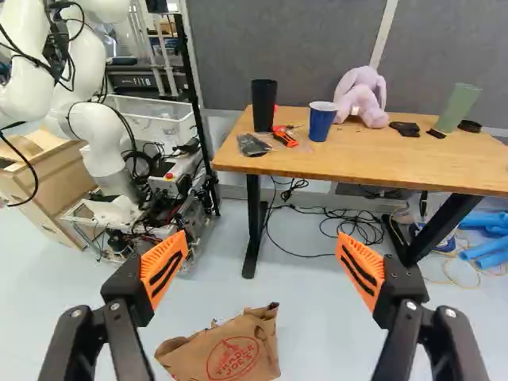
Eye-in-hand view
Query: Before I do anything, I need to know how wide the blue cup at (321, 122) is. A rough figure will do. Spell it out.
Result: Eight centimetres
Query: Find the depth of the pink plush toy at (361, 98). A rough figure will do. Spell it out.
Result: Seventy-two centimetres
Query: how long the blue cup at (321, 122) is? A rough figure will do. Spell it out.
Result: Thirteen centimetres
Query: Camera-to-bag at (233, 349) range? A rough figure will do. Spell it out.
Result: Sixty-one centimetres
